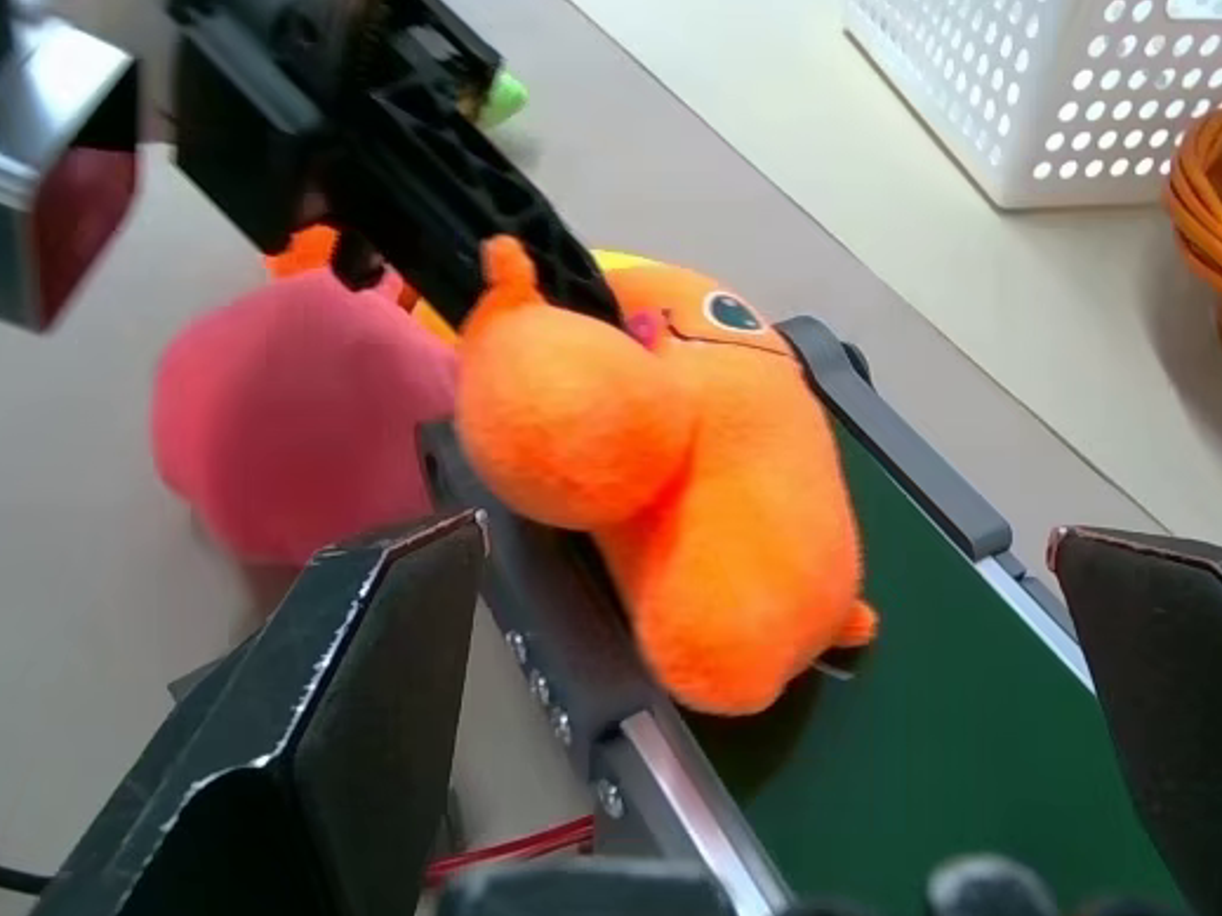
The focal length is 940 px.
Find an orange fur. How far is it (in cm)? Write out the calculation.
Pixel: (679, 441)
Opposite edges: (488, 243), (837, 642)
Apparent size = sqrt((837 - 488)^2 + (642 - 243)^2) = 530 px
Actual size: about 10.1 cm
Depth = focal length * actual size / apparent size = 940 * 10.1 / 530 = 17.9 cm
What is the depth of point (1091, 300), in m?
0.406
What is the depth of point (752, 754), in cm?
17.8
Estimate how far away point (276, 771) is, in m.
0.057
